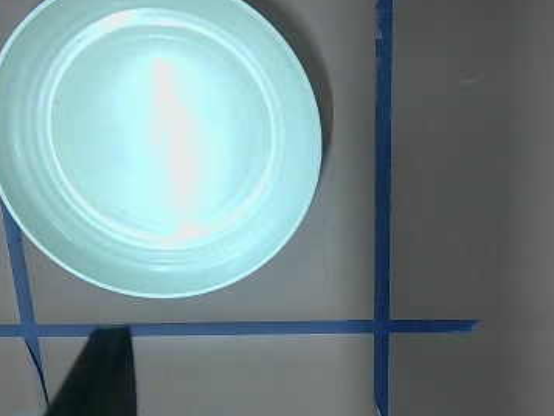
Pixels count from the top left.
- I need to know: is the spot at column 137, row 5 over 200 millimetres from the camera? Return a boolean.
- true
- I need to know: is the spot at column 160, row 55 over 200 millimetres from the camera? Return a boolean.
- true
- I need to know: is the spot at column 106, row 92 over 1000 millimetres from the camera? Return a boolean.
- false
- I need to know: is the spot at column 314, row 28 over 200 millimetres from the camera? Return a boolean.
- true
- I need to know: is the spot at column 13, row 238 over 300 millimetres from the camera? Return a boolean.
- true
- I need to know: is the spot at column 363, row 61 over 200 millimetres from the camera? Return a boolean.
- true
